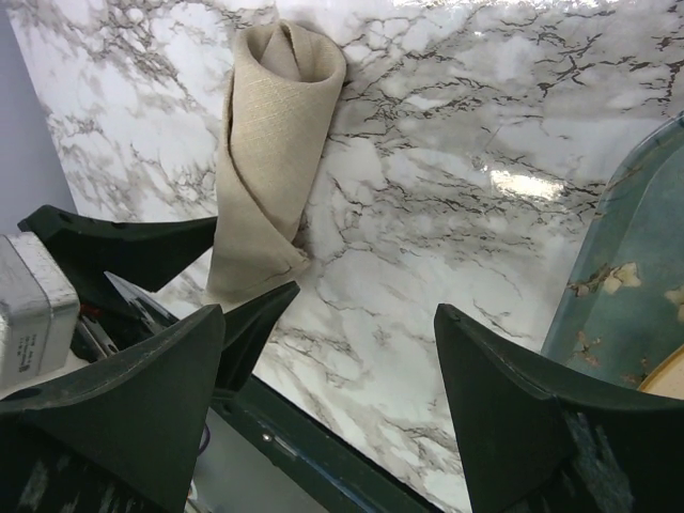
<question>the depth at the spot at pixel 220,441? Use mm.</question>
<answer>610</answer>
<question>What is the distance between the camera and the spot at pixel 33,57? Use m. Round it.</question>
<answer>0.50</answer>
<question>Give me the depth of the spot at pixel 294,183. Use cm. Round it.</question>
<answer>25</answer>
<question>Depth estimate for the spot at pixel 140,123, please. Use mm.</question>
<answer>394</answer>
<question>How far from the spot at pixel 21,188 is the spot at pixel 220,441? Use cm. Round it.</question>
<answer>47</answer>
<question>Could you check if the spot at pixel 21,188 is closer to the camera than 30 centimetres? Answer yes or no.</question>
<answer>No</answer>
